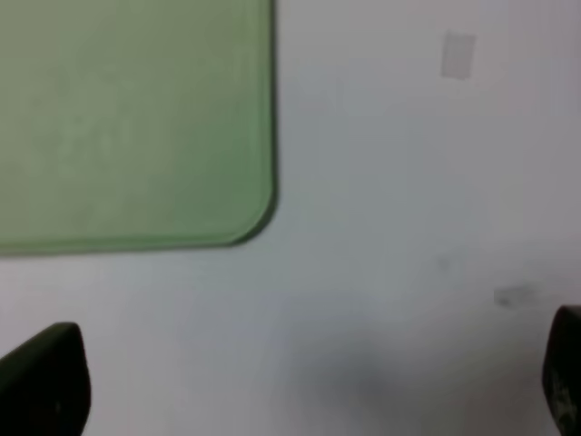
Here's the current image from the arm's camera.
The z-distance from the camera to the spot at pixel <187, 125> is 35.4 centimetres.
Seen from the camera, the spot at pixel <576, 297> lies at a depth of 37.1 centimetres.
The camera sees the spot at pixel <84, 227> at a depth of 34.5 centimetres.
The image puts the spot at pixel <571, 84> at a depth of 38.0 centimetres.
Along the camera's viewing axis, the spot at pixel <561, 292> is 37.1 centimetres out.
